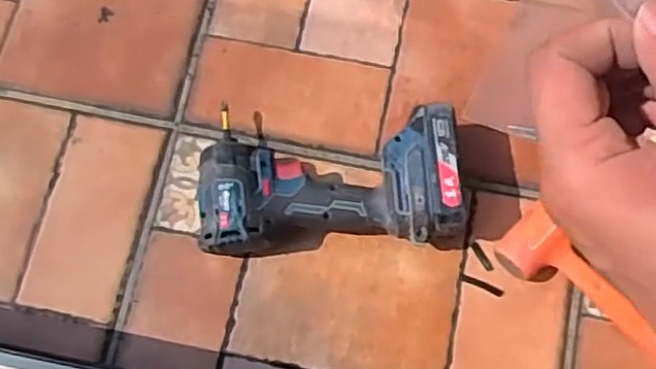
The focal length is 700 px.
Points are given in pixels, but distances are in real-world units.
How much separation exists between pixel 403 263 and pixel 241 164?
0.17 meters

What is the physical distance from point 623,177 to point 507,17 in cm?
50.4

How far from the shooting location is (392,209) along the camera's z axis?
23.06 inches

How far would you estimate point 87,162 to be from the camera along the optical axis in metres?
0.67

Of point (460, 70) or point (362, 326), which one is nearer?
point (362, 326)

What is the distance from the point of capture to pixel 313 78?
0.69 metres

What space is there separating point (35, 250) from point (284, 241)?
0.23m

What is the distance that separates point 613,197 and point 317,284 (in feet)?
1.40

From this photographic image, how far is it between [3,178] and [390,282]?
37.3 centimetres

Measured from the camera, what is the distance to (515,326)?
0.62 m

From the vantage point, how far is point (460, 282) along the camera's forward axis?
631 millimetres

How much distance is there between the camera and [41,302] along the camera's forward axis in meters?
0.63

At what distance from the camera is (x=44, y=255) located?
644mm

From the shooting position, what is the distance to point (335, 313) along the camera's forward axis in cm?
62.4

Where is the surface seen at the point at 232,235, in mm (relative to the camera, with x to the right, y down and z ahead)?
(-79, 42, 587)

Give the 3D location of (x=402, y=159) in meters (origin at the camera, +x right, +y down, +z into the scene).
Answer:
(0.063, -0.021, 0.591)

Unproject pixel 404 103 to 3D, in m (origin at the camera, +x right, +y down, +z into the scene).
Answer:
(0.074, -0.078, 0.676)

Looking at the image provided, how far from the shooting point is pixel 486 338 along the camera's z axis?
618 millimetres

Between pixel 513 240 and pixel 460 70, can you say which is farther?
pixel 460 70

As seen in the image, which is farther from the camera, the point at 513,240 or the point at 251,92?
the point at 251,92

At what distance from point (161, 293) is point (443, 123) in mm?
291
